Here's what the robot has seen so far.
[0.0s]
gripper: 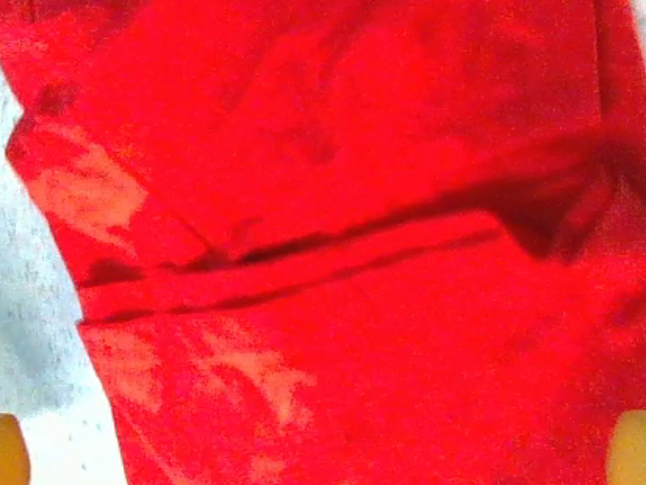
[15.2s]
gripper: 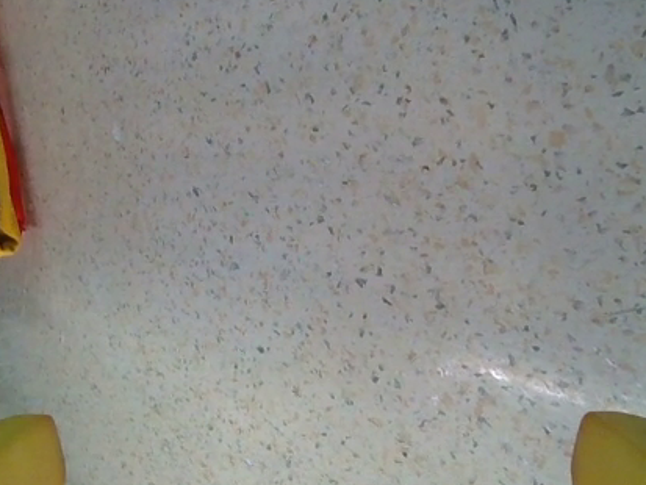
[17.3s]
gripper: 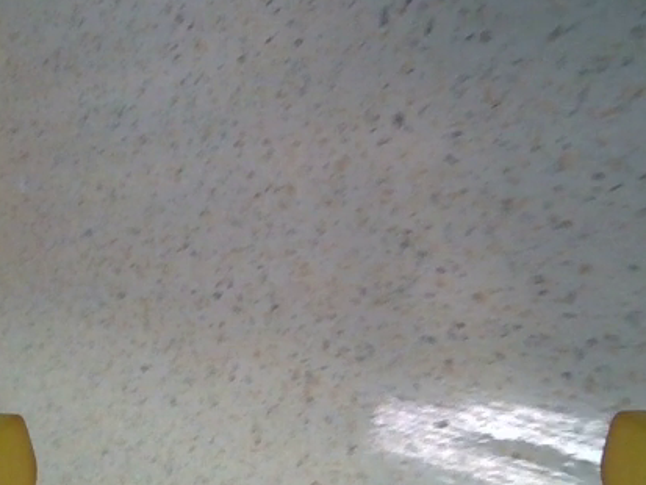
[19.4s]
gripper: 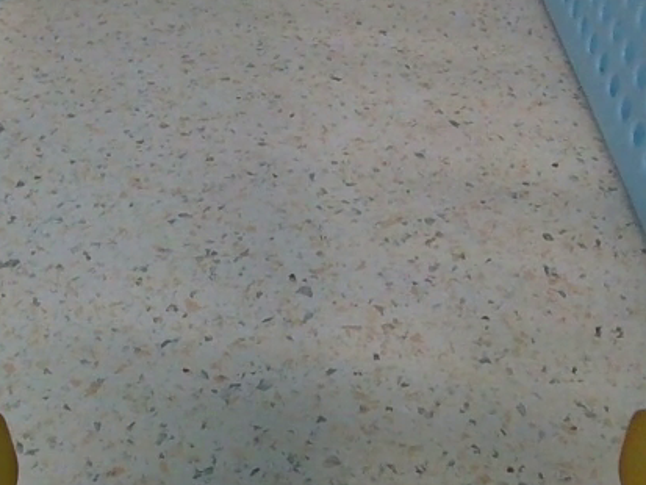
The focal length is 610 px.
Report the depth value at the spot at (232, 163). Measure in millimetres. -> Estimated at 239 mm.
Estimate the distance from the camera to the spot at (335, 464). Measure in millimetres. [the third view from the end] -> It's roughly 241 mm from the lens.
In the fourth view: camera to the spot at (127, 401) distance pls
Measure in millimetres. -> The depth is 176 mm.
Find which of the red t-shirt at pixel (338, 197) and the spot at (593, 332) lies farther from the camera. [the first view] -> I think the red t-shirt at pixel (338, 197).
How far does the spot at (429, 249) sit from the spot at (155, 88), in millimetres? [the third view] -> Around 142 mm.
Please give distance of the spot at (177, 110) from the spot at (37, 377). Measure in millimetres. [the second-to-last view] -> About 212 mm.
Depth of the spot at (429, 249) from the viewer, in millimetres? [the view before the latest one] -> Estimated at 187 mm.
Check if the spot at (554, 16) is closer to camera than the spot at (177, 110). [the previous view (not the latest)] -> yes
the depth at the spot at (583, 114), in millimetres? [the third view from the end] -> Approximately 146 mm.
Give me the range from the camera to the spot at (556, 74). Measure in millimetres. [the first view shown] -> It's 156 mm away.
